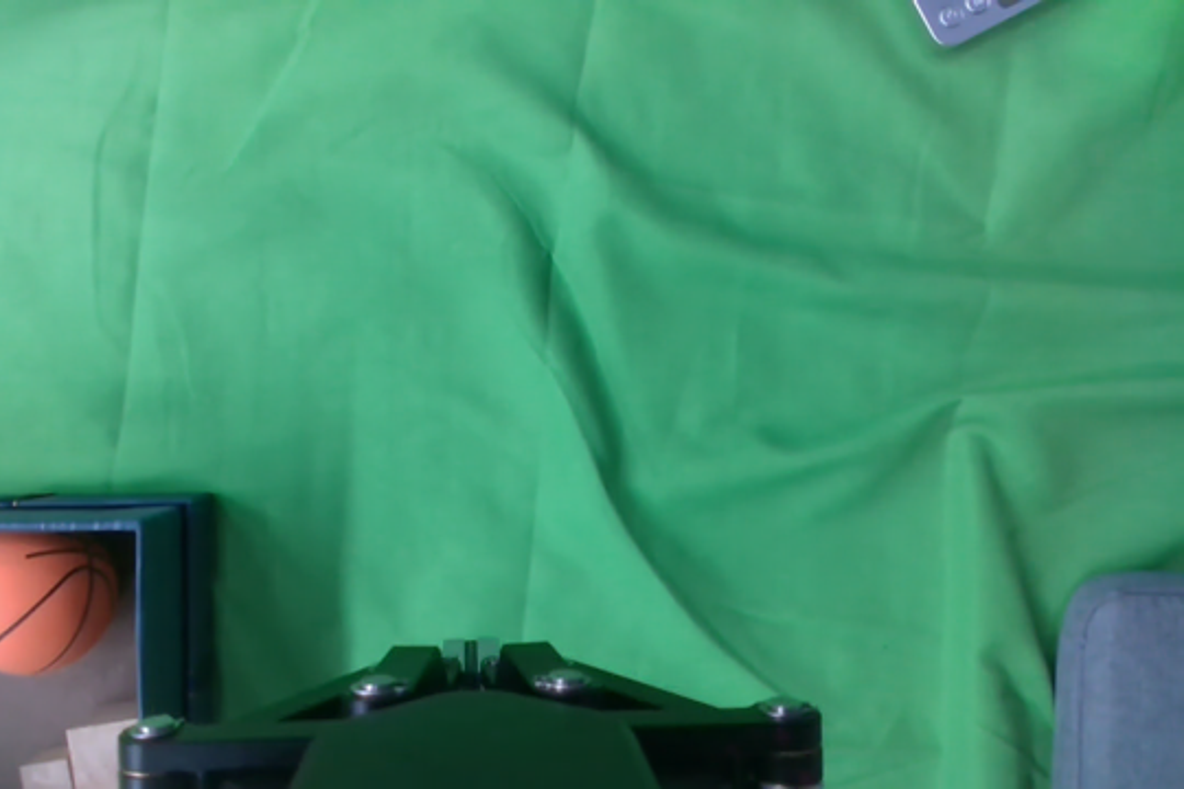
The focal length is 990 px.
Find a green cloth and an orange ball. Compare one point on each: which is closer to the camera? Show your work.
Green cloth: at (630, 310), depth ≈ 42.5 cm
Orange ball: at (31, 588), depth ≈ 35.6 cm
Comparison: 35.6 < 42.5
Answer: orange ball
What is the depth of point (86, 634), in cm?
37.4
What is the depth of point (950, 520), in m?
0.424
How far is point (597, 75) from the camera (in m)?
0.427
